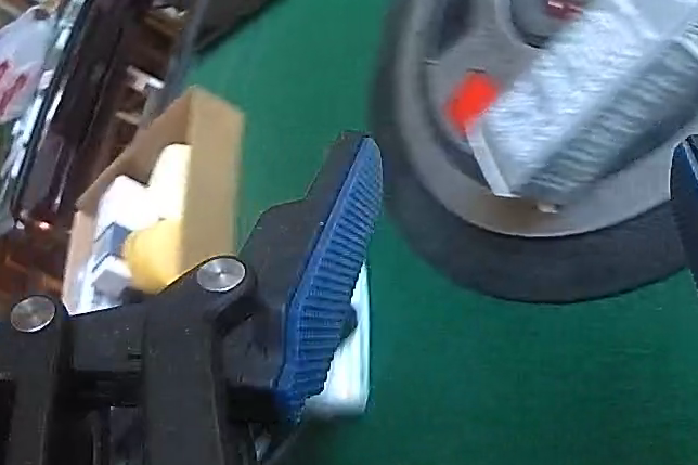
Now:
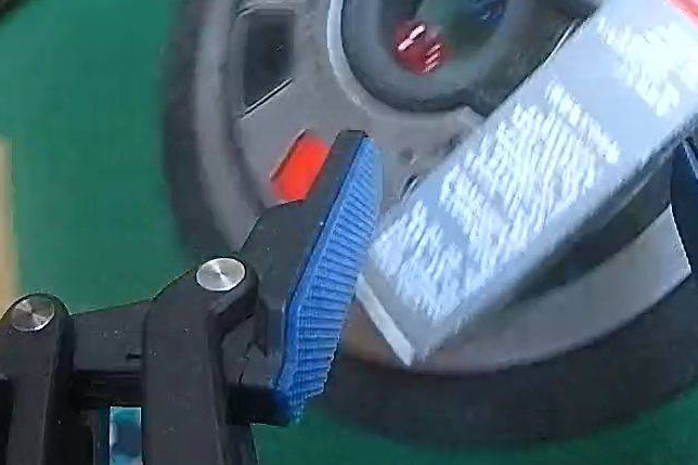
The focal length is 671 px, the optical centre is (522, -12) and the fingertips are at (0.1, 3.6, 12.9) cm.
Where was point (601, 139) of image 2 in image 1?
[644, 24]
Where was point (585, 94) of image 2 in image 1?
out of view
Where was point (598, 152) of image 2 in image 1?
[637, 30]
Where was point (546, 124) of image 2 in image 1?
[609, 17]
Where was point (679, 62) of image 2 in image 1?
out of view
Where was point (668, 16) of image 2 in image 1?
out of view
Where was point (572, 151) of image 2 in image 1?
[621, 30]
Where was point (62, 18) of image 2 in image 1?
[299, 14]
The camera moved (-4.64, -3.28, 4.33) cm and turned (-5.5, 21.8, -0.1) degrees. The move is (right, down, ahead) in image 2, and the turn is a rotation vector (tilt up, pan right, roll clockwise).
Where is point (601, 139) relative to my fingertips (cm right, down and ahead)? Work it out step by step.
Match in image 1: (644, 24)
Lens distortion: small
Without the rotation = (644, 24) rotated by (5.5, -21.8, 0.1) degrees = (385, -41)
Shift in x = 385 − 601 = -216 px
Pixels from centre = 385 − 522 = -137 px
Depth = (focal length × move right − pixels from centre × move ahead) ÷ shift = (671 × (-4.64) − (-137) × 4.33) ÷ (-216) = (-3113.44 − (-593.21)) ÷ (-216) = -2520.23 ÷ (-216) = 11.7 cm
Right of the camera = (x − centre x) × depth ÷ focal length = (601 − 522) × 11.7 ÷ 671 = 1.4 cm
Down from the camera = (y − centre y) × depth ÷ focal length = (139 − (-12)) × 11.7 ÷ 671 = 2.6 cm
Offset = (right, down, depth) − fingertips = (1.4, 2.6, 11.7) − (0.1, 3.6, 12.9) = (1.3, -1.0, -1.2) cm
Between the fingers? maybe
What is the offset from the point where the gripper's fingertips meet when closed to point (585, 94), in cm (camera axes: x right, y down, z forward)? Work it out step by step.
Match in image 1: out of view, so can't triangulate
Estimated depth ≈ 12.1 cm
Right of the camera = (x − centre x) × depth ÷ focal length = (585 − 522) × 12.1 ÷ 671 = 1.1 cm
Down from the camera = (y − centre y) × depth ÷ focal length = (94 − (-12)) × 12.1 ÷ 671 = 1.9 cm
Offset = (right, down, depth) − fingertips = (1.1, 1.9, 12.1) − (0.1, 3.6, 12.9) = (1.0, -1.7, -0.8) cm
Between the fingers? no
